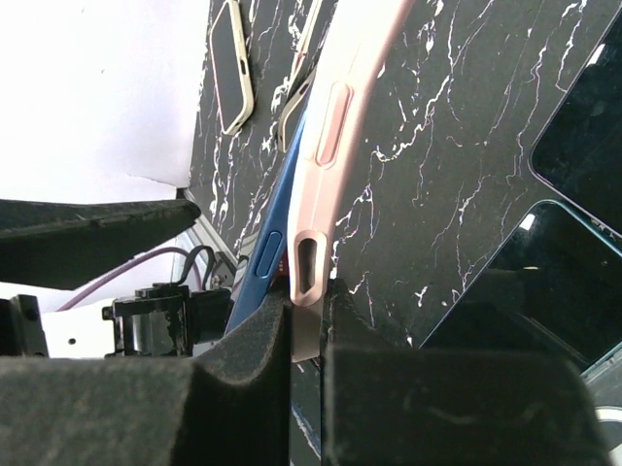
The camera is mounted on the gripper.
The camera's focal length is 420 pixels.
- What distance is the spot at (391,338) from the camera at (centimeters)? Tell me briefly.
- From the viewpoint of this photo, the spot at (391,338) is 30.5 centimeters away.
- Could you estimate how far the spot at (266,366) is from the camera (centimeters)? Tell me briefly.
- From the viewpoint of this photo, the spot at (266,366) is 7.0 centimeters away.
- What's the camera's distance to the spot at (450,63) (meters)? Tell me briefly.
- The spot at (450,63) is at a depth of 0.253 meters.
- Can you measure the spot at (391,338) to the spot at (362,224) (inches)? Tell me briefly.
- Between the spot at (391,338) and the spot at (362,224), the distance is 3.5 inches.
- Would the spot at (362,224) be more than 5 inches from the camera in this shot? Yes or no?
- yes
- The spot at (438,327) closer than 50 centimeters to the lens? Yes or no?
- yes
